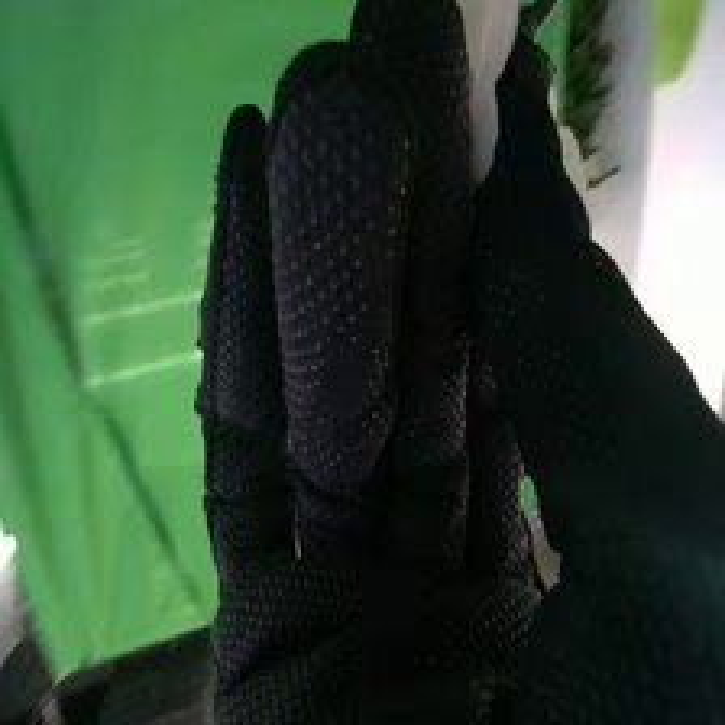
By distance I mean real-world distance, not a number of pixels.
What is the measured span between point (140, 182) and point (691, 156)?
2.864m

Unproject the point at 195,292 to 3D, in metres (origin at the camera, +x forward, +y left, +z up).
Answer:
(1.127, 0.527, 0.117)

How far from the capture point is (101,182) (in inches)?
40.33

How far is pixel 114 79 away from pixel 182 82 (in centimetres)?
17.3

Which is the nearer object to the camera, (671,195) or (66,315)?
(66,315)

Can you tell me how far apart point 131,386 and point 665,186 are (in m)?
2.941

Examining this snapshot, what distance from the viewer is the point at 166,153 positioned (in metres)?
1.039

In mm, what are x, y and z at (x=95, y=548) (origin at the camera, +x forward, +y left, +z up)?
(1202, 898, -352)

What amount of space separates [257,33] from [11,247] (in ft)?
2.495

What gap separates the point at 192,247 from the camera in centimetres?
110.0

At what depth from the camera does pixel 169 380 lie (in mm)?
1164

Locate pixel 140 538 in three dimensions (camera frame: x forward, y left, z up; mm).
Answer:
(1240, 770, -344)

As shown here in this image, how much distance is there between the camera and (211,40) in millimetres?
1011

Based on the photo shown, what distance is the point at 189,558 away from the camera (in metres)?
1.300

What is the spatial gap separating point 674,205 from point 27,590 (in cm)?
337.6

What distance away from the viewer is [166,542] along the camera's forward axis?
1266 mm

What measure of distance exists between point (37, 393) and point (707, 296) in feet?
11.255

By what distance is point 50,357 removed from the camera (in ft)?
3.514

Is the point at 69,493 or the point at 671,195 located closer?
the point at 69,493

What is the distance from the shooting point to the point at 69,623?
4.023ft

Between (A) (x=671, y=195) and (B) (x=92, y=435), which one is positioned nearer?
(B) (x=92, y=435)
